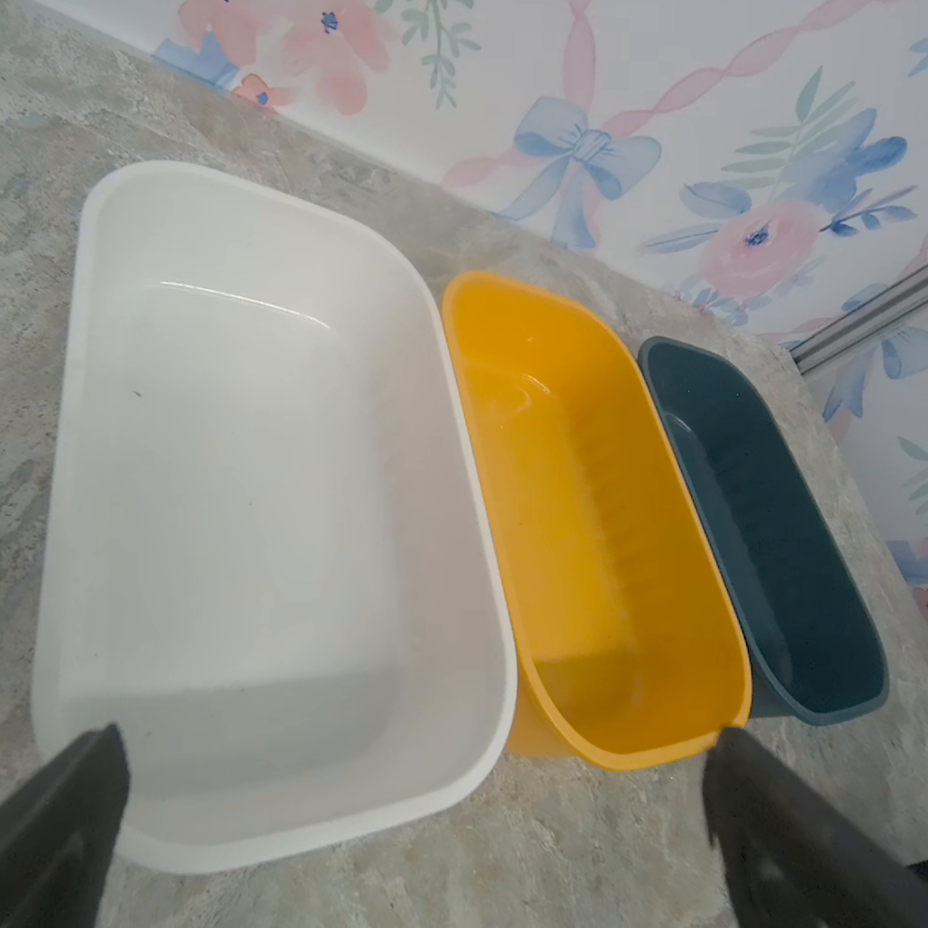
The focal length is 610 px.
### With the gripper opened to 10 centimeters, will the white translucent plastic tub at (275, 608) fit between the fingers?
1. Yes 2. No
2

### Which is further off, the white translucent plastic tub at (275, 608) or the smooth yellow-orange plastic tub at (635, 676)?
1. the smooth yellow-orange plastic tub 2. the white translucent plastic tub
1

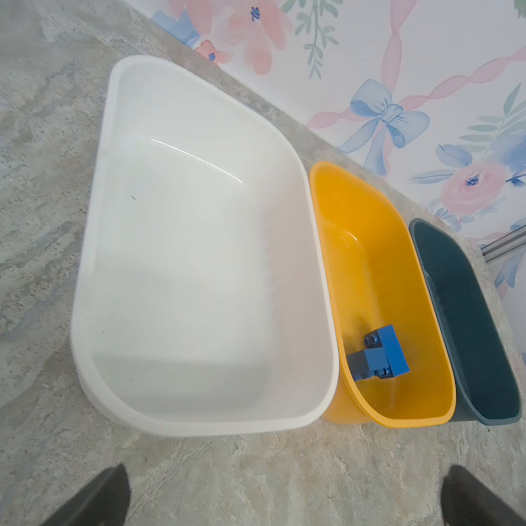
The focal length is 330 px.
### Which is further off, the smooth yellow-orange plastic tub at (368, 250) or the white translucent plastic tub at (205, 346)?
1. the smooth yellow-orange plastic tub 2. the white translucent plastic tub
1

